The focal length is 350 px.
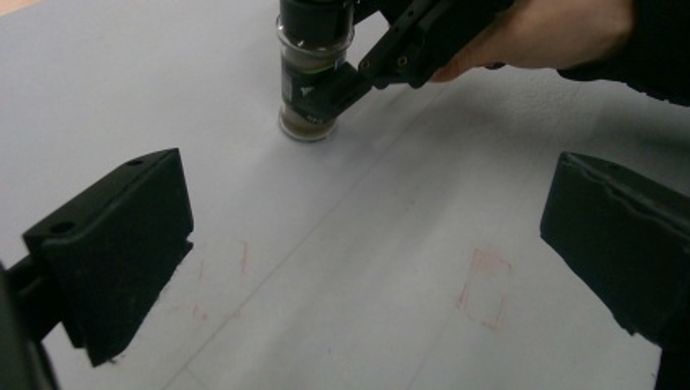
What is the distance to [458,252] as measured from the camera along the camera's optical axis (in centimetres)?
21.8

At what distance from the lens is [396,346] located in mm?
185

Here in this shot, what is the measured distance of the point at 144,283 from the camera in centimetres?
7.1

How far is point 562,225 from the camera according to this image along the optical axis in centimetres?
8.2

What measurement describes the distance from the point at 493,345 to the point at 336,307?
8.8 cm

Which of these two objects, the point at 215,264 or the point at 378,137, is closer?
the point at 215,264

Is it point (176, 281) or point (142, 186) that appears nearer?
point (142, 186)

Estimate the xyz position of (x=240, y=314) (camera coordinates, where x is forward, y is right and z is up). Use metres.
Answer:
(0.183, -0.055, -0.062)

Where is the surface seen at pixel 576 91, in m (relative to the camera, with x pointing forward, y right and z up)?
(0.315, 0.208, 0.093)

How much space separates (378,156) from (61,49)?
0.823 ft

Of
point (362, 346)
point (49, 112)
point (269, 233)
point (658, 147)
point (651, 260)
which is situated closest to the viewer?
point (651, 260)

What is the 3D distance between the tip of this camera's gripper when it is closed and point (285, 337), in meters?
0.111

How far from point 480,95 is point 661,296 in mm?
263

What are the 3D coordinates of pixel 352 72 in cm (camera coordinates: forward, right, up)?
(19.8, 0.4, 6.9)

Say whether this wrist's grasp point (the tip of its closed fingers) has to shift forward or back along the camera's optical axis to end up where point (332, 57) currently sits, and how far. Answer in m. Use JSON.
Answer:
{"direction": "forward", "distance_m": 0.082}

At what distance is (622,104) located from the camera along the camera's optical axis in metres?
0.314

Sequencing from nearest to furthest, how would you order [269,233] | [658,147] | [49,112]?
[269,233] < [49,112] < [658,147]

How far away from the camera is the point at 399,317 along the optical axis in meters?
0.193

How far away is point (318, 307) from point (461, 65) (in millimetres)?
158

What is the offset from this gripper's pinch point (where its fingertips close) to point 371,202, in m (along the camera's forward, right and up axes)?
(0.121, 0.012, -0.009)

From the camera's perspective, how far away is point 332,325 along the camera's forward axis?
0.186m

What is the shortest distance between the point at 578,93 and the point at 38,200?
41.3cm

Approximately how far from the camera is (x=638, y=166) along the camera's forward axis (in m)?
0.277

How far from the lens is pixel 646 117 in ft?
1.016

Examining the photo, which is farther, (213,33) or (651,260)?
(213,33)

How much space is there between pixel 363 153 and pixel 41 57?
0.807 feet

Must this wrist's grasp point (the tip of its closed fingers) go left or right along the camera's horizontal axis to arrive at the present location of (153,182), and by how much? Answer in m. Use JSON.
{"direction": "left", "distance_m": 0.044}
